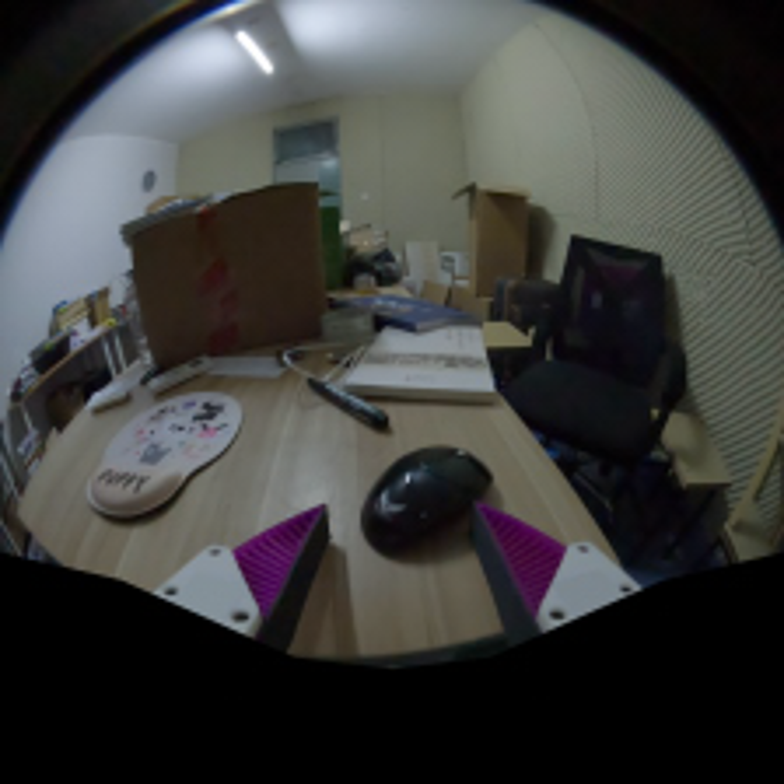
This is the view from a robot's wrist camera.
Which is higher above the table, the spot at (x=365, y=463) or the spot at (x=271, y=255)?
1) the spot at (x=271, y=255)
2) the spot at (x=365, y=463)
1)

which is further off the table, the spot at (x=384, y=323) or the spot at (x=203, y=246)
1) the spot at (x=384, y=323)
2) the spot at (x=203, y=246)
2)

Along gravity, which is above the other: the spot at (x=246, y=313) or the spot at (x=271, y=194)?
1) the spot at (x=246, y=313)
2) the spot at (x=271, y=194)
2)

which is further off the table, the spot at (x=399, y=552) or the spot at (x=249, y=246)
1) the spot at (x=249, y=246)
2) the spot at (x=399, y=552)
1)

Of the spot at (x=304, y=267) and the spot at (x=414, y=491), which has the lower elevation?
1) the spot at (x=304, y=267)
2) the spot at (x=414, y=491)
2)

